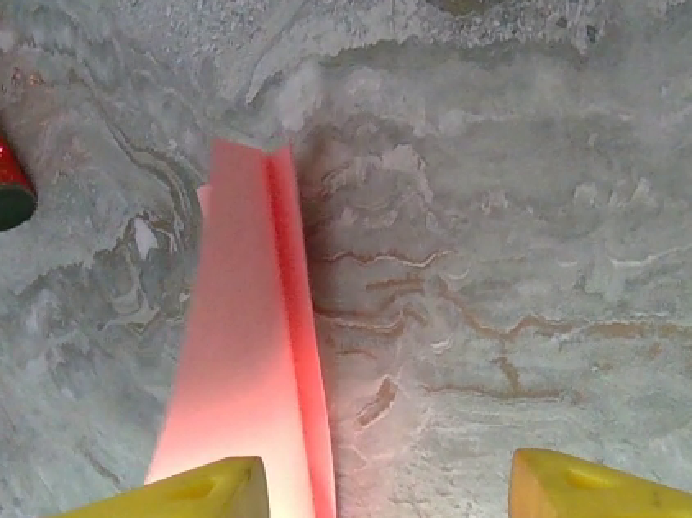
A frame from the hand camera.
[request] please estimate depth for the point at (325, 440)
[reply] 211 mm.
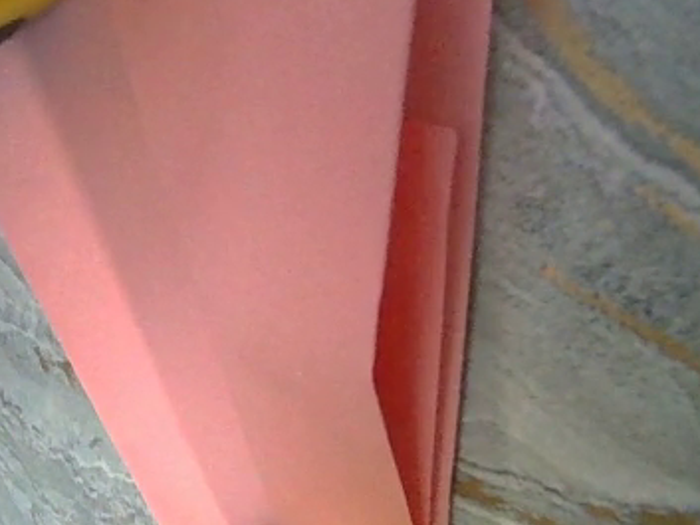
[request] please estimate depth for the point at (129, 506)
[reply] 111 mm.
